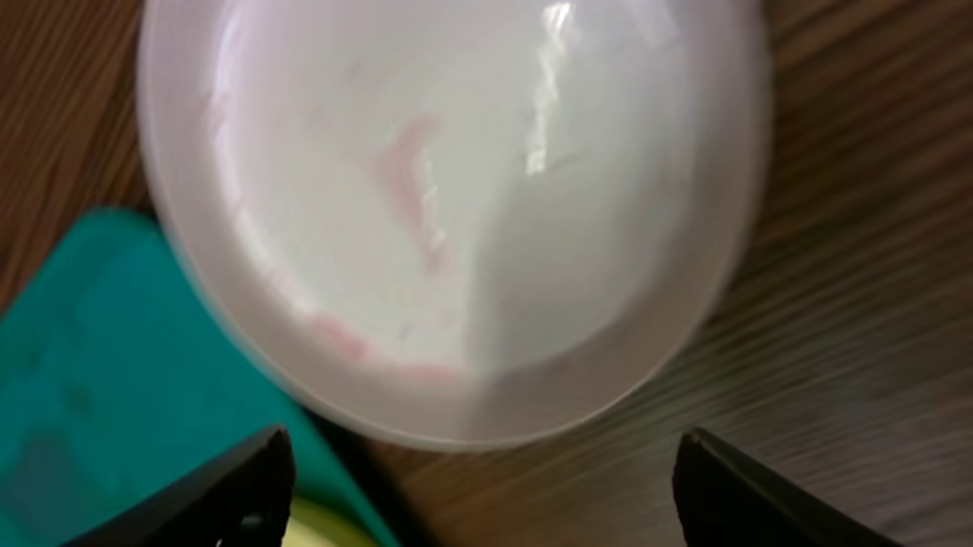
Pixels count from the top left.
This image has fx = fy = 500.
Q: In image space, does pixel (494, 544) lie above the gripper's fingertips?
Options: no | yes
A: no
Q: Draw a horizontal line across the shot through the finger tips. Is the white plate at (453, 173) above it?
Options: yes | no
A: yes
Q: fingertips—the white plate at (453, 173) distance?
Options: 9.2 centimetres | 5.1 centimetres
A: 9.2 centimetres
